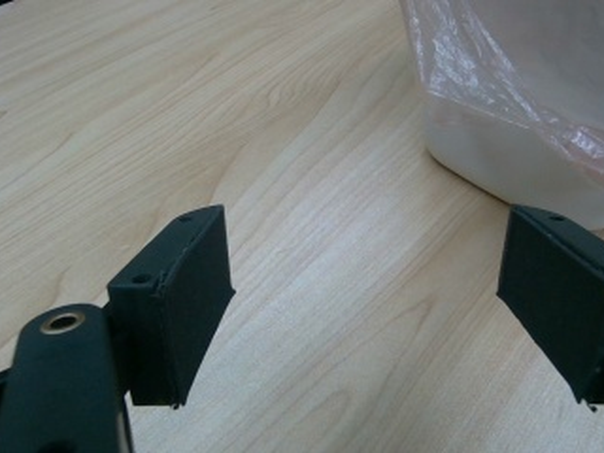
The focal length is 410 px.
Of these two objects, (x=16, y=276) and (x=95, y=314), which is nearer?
(x=95, y=314)

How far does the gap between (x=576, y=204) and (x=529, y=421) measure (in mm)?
88

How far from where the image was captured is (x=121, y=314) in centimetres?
7.3

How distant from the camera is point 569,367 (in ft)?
0.258

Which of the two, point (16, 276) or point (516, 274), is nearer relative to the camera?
point (516, 274)

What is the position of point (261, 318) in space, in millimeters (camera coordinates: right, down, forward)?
(-16, 37, 168)

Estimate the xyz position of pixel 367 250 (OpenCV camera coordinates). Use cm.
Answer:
(2.9, 1.0, 18.0)

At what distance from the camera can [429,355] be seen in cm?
14.8

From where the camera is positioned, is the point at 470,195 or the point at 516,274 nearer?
the point at 516,274

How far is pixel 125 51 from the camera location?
31.9cm

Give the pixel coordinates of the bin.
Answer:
(538,161)

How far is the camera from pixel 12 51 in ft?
1.120

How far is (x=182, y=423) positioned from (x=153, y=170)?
0.447 feet

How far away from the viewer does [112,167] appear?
0.778 feet

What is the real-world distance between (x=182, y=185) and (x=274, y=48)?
138 mm

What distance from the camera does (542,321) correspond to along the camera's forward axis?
8.7 cm

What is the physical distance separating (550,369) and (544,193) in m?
0.072

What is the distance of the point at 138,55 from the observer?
0.314 meters
